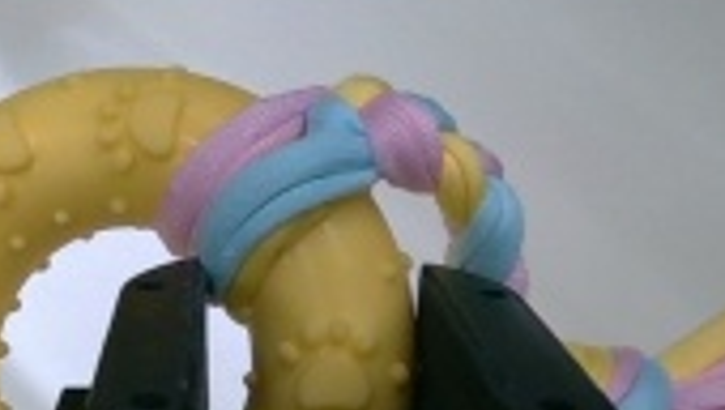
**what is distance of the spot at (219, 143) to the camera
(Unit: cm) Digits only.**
10.1

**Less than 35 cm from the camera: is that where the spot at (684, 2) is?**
yes

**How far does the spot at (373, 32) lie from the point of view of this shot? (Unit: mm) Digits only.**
258

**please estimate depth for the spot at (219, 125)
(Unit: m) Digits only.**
0.103

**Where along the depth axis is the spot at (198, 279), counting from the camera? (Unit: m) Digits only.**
0.097

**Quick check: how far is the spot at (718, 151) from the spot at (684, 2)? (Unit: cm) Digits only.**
3.3

